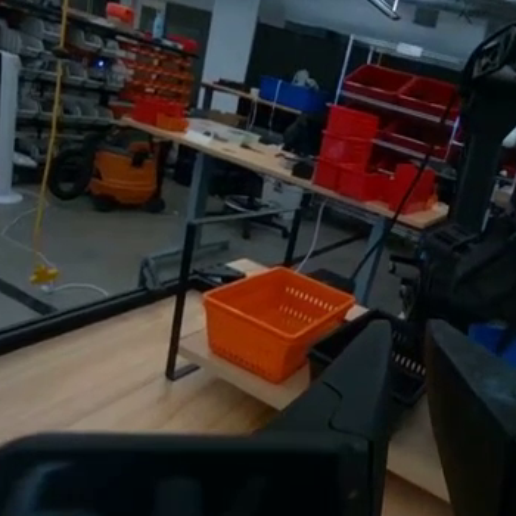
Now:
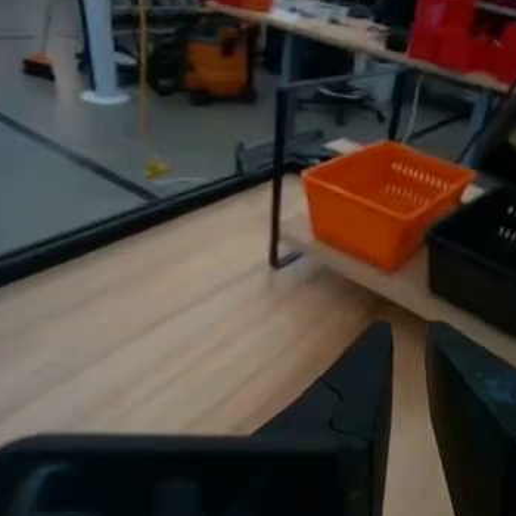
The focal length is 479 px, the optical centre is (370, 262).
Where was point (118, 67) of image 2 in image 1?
[15, 167]
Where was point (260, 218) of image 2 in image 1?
[159, 333]
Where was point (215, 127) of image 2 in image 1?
[117, 234]
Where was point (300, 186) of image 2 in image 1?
[200, 304]
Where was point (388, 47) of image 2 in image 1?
[294, 174]
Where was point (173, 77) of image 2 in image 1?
[75, 181]
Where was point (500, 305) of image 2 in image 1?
hidden
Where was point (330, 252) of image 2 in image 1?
[224, 365]
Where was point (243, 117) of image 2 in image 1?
[148, 225]
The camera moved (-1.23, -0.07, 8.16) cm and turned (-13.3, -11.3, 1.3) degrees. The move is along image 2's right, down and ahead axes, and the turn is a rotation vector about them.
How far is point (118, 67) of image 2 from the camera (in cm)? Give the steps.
In image 1: (15, 167)
Lens distortion: small
With the camera's turn undone = (15, 167) rotated by (13.3, 11.3, -1.3) degrees = (123, 69)
Shift in x = 123 - 118 = 5 px, too small to triangulate
Depth by eye ≈ 338.4 cm
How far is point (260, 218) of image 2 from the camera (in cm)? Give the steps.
In image 1: (159, 333)
Lens distortion: small
With the camera's turn undone = (159, 333) rotated by (13.3, 11.3, -1.3) degrees = (266, 223)
Shift in x = 266 - 260 = 6 px, too small to triangulate
Depth by eye ≈ 56.4 cm
